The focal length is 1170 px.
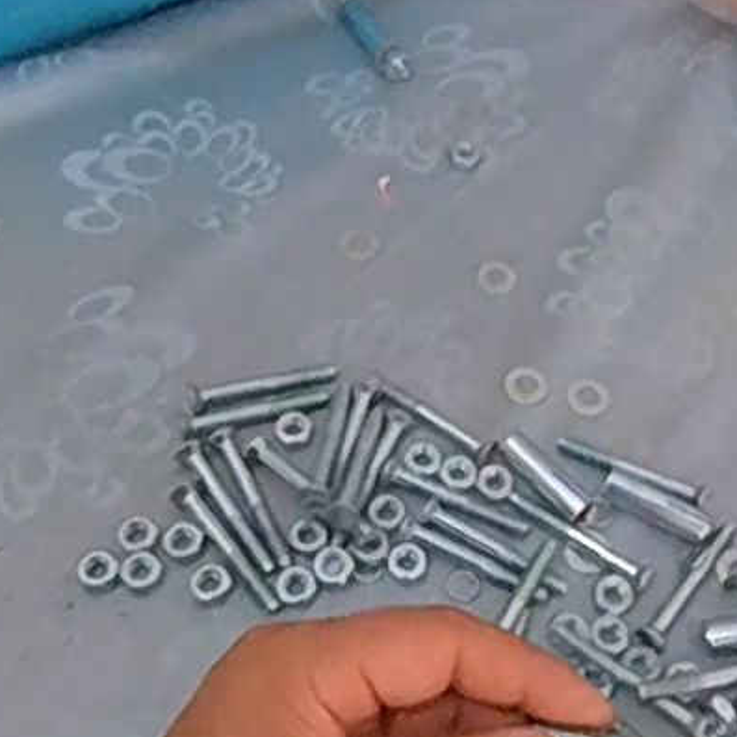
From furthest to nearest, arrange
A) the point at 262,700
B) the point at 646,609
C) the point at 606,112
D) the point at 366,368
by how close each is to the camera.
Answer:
the point at 606,112 → the point at 366,368 → the point at 646,609 → the point at 262,700

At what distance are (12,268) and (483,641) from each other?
27.2 cm

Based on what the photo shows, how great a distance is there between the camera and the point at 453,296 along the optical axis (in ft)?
1.527

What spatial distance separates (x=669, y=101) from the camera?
1.741 ft

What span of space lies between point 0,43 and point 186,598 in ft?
0.884

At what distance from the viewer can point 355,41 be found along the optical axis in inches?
21.31

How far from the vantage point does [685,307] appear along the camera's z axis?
1.526 feet

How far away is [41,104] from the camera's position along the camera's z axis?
0.513 metres

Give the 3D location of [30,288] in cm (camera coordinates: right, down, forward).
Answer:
(-13.2, -3.2, 46.7)

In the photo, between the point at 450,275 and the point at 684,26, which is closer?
the point at 450,275

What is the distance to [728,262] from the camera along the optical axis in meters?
0.478

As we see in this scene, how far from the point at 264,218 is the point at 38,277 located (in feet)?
0.305

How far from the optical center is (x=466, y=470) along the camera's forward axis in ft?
1.379

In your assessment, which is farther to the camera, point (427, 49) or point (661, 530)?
point (427, 49)

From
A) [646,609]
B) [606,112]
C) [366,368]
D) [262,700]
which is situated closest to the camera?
[262,700]

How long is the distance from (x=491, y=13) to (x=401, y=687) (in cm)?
37.3

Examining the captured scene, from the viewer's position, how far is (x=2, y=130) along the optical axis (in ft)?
1.666

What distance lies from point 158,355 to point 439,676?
0.205 m

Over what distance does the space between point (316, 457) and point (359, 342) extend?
0.183 feet

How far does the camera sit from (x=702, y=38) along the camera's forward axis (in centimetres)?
54.9

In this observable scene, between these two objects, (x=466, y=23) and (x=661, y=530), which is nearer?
(x=661, y=530)

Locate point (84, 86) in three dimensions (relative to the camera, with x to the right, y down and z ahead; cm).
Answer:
(-12.5, -12.4, 51.9)

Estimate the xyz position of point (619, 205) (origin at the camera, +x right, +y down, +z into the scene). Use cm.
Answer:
(10.8, -7.0, 49.2)
